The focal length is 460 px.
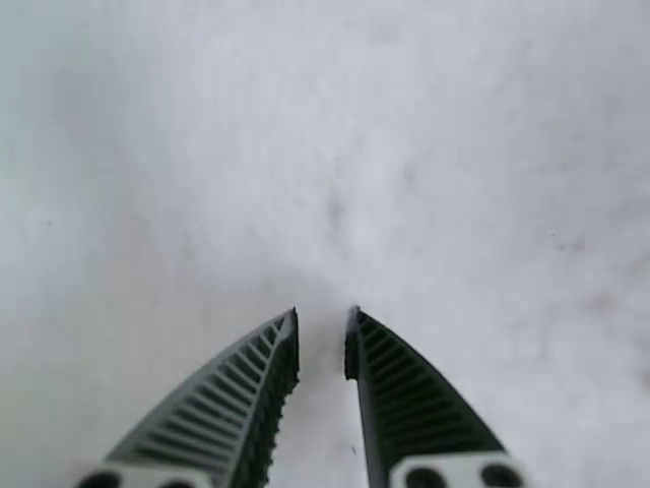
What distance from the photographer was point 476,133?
0.498 feet

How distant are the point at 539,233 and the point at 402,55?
7.5 cm

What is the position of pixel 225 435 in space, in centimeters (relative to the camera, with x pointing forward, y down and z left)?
(8.4, 3.5, 1.8)

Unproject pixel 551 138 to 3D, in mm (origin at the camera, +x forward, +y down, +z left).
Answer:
(148, -34, -73)

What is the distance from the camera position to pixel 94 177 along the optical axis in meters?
0.173

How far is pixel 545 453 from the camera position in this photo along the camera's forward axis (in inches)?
5.58

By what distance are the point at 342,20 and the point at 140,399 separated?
151 mm

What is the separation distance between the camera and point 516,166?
0.149 meters

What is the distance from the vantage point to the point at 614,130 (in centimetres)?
14.6

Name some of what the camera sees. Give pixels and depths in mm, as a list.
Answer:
- table (427, 122): 154 mm

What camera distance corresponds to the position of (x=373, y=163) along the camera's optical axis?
0.511 ft

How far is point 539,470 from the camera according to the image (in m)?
0.142

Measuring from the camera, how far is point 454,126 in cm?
15.3

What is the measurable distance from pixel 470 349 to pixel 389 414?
0.199 feet
